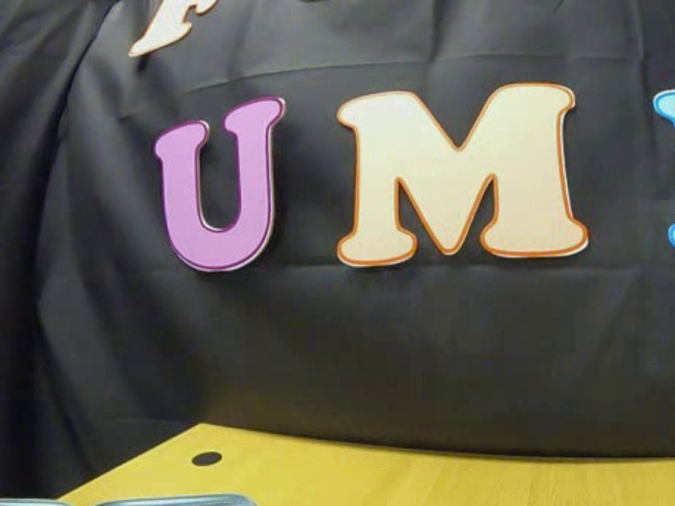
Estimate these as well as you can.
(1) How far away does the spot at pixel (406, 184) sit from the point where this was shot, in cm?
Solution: 71.1cm
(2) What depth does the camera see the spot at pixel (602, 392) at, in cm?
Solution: 57.0cm
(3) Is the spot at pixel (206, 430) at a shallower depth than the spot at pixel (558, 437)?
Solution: nope
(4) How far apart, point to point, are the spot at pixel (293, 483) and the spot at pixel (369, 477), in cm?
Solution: 11.5cm
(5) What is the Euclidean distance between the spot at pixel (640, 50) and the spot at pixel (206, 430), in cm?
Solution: 109.9cm
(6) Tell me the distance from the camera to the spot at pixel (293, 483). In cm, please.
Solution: 61.6cm
